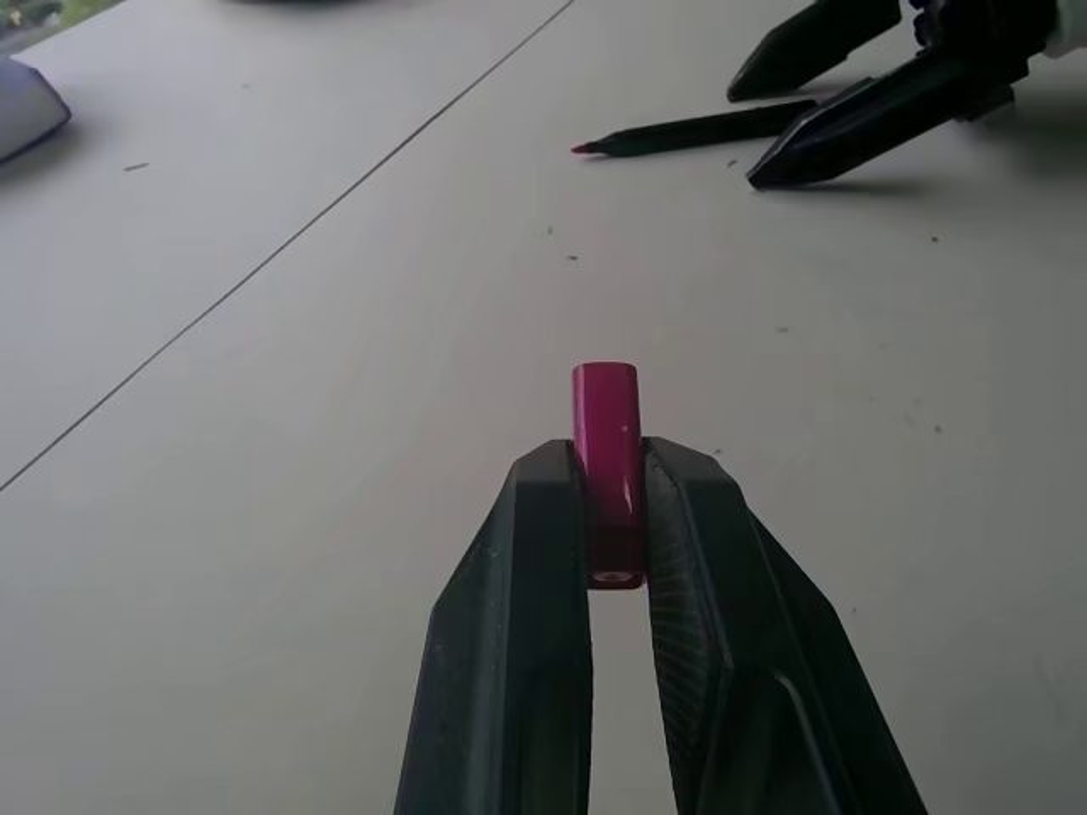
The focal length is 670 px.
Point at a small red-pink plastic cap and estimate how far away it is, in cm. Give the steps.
Location: (608, 449)
Edges: (601, 363), (620, 588)
Size in pixels = √((620 - 601)² + (588 - 363)²) = 226 px
Physical size ≈ 3.3 cm
Distance = focal length × physical size / size in pixels = 670 × 3.3 / 226 = 9.8 cm
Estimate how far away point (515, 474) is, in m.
0.083
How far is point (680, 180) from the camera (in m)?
0.246
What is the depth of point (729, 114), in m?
0.262
